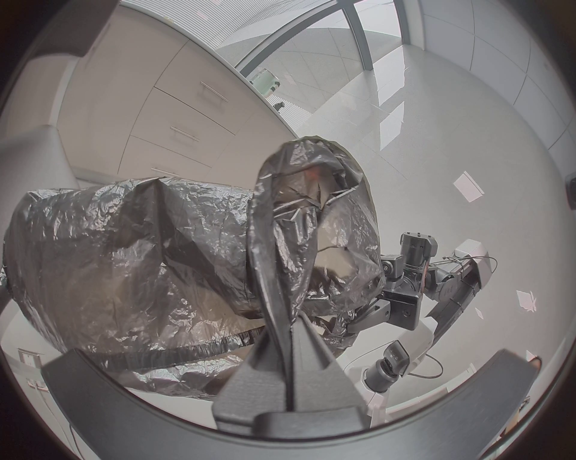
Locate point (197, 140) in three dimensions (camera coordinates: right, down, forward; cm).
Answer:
(-43.9, -43.1, 60.9)

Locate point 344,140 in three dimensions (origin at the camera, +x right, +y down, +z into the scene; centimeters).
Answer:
(48.8, -79.4, 119.8)

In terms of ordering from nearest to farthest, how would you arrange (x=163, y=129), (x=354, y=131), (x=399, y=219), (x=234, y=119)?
(x=163, y=129) < (x=234, y=119) < (x=399, y=219) < (x=354, y=131)

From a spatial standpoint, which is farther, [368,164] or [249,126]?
[368,164]

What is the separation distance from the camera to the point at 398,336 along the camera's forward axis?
0.821 meters

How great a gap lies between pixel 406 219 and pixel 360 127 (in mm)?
875

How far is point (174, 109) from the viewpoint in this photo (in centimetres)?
43.8

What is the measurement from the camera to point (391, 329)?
854 millimetres

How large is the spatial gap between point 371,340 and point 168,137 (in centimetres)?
174.7

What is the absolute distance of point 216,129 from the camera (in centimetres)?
62.0

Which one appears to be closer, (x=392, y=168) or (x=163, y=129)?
(x=163, y=129)

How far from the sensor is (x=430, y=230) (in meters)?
0.819

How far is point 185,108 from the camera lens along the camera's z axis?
0.462m

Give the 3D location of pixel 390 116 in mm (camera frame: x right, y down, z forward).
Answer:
(871, -978, 992)

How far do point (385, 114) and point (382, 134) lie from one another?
0.769 feet

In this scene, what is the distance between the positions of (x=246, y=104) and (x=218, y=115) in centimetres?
13.9

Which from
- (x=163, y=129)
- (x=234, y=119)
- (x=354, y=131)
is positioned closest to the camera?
(x=163, y=129)

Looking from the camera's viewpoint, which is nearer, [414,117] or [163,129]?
[163,129]

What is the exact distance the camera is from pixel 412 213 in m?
0.895

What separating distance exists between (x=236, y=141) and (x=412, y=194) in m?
1.189

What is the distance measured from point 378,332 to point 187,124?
168.7cm

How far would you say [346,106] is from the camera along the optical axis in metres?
1.209

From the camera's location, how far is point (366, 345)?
0.924 metres
